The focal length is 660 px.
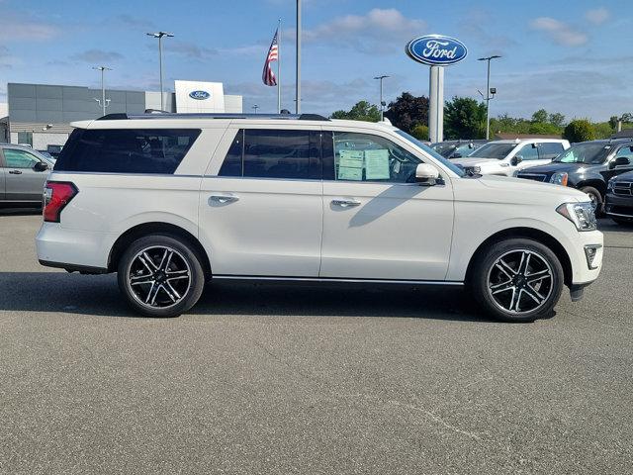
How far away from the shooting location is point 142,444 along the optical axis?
3664mm

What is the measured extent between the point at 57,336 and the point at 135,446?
243 cm

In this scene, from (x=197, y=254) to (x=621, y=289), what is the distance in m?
5.00

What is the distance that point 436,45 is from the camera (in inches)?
1054

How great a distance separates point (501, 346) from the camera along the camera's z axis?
18.0 feet

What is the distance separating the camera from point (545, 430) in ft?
12.7

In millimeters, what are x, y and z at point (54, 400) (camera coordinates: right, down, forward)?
(-1710, 1063, 4285)

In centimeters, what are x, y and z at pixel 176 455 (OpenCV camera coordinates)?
(-76, 118, 354)

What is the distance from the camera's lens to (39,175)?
49.7ft

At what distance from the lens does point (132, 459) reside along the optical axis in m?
3.49

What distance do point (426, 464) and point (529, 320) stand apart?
10.2 ft

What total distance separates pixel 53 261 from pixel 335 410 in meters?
3.55

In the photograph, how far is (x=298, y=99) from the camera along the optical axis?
2169 cm

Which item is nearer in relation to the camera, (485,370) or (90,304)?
(485,370)

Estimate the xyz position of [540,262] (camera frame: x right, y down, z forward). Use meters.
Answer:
(2.11, 0.24, 6.17)

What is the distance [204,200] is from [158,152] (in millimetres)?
680

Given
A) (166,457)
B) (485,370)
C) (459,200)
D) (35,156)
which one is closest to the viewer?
(166,457)

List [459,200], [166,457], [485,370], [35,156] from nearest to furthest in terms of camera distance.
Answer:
1. [166,457]
2. [485,370]
3. [459,200]
4. [35,156]

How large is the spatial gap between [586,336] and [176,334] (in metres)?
3.61

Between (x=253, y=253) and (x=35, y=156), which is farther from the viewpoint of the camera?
(x=35, y=156)

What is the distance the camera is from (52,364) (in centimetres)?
498

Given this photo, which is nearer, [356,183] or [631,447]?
[631,447]

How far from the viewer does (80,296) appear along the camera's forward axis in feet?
23.9
